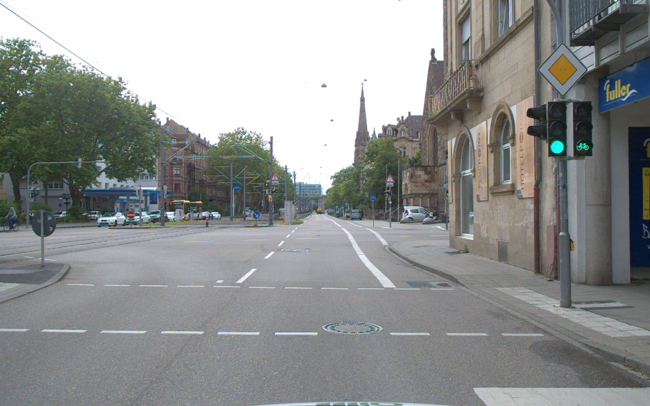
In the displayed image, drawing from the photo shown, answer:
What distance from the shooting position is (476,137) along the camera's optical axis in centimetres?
1679

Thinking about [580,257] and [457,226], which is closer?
[580,257]

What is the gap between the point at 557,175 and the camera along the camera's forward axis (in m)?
11.4

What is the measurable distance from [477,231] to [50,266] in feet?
38.9

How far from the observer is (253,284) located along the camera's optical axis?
36.1 feet

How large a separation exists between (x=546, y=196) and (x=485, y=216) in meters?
4.29

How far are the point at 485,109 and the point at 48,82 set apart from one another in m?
61.5

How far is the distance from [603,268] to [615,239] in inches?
25.4

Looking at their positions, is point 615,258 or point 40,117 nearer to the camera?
point 615,258

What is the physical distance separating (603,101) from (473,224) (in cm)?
775

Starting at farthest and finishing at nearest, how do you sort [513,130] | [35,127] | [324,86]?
[35,127]
[324,86]
[513,130]

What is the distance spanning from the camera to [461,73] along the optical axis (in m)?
16.9

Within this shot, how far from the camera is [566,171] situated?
1126 centimetres

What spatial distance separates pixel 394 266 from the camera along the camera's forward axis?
15673 mm

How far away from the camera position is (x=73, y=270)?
13080 mm

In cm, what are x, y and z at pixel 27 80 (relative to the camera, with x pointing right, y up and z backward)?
(-4096, 1539, -7408)

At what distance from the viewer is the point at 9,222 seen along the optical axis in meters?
52.5

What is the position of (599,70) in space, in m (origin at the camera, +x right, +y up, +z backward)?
(5.23, 2.39, -10.62)

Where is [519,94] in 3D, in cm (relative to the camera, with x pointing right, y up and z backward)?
(461, 244, -1335)

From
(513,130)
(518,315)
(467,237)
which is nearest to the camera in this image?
(518,315)

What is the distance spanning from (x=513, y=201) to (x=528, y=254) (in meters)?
1.58

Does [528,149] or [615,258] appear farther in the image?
[528,149]

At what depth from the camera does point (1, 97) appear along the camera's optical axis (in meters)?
70.1
